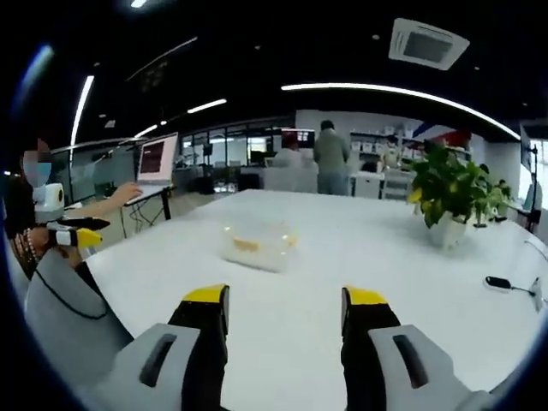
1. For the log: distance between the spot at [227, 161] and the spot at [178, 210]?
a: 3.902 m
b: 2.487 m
b
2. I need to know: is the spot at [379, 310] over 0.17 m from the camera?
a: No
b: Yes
a
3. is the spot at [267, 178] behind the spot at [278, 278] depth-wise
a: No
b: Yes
b
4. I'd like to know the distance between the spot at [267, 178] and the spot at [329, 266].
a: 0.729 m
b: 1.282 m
b
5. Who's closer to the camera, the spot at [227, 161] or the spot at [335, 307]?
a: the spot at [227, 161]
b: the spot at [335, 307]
b
